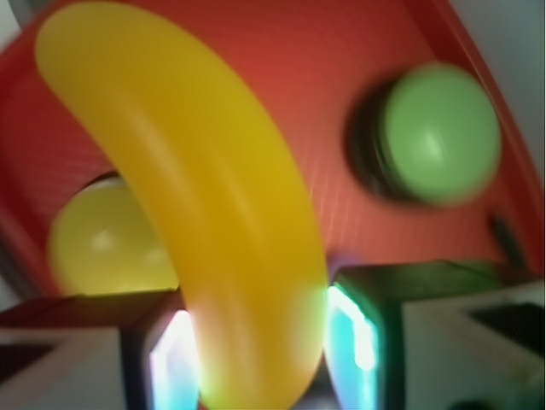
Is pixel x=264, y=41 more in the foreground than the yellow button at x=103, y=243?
no

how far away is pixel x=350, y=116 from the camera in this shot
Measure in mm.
about 169 mm

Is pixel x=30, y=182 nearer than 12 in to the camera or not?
yes

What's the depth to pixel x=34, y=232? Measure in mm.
about 156 mm

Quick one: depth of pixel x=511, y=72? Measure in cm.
about 17.3 cm

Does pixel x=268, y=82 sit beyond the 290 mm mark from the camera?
no

